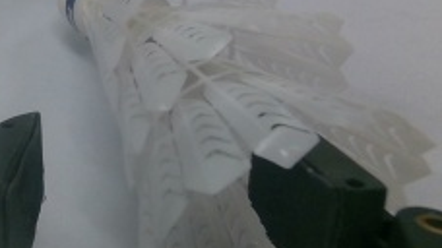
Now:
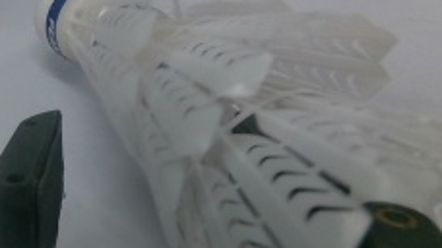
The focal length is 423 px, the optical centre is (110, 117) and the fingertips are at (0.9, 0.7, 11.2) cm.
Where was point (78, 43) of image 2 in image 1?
[90, 17]
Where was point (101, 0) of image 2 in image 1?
out of view
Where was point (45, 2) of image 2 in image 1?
out of view
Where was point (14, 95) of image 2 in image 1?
[32, 64]
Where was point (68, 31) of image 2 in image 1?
[84, 8]
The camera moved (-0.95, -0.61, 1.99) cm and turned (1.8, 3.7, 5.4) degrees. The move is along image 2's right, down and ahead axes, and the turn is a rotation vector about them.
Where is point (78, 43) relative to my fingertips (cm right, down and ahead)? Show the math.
Match in image 1: (90, 17)
Lens distortion: small
With the camera's turn undone = (90, 17) rotated by (-1.8, -3.7, -5.4) degrees = (54, 34)
Shift in x = 54 - 78 = -24 px
Pixels from centre = 54 - 110 = -56 px
Depth = (focal length · move right - pixels from centre · move ahead) / shift = (423 · (-0.95) - (-56) · 1.99) / (-24) = (-401.85 - (-111.44)) / (-24) = -290.41 / (-24) = 12.1 cm
Right of the camera = (x - centre x) · depth / focal length = (78 - 110) · 12.1 / 423 = -0.9 cm
Down from the camera = (y - centre y) · depth / focal length = (43 - 117) · 12.1 / 423 = -2.1 cm
From the fingertips = (right, down, depth) - fingertips = (-0.9, -2.1, 12.1) - (0.9, 0.7, 11.2) = (-1.8, -2.8, 0.9) cm
If I closed now, would that point be between the fingertips? no
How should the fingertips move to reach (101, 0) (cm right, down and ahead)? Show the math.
Match in image 1: out of view, so can't triangulate
Estimated depth ≈ 11.8 cm
Right of the camera = (x - centre x) · depth / focal length = (101 - 110) · 11.8 / 423 = -0.3 cm
Down from the camera = (y - centre y) · depth / focal length = (0 - 117) · 11.8 / 423 = -3.3 cm
From the fingertips = (right, down, depth) - fingertips = (-0.3, -3.3, 11.8) - (0.9, 0.7, 11.2) = (-1.2, -4.0, 0.6) cm
If I closed now, would that point be between the fingertips? no
